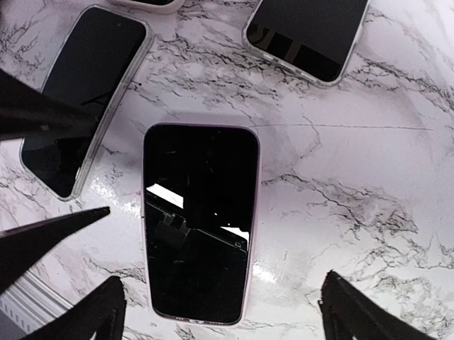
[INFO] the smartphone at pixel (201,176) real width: 72 millimetres
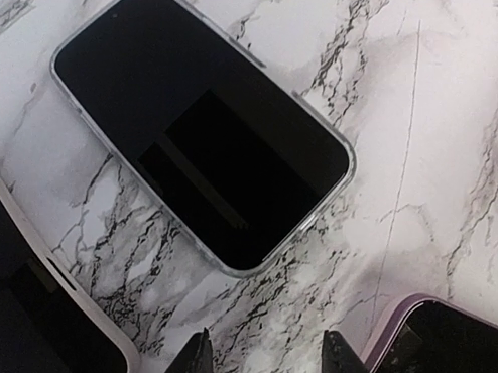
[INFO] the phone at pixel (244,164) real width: 72 millimetres
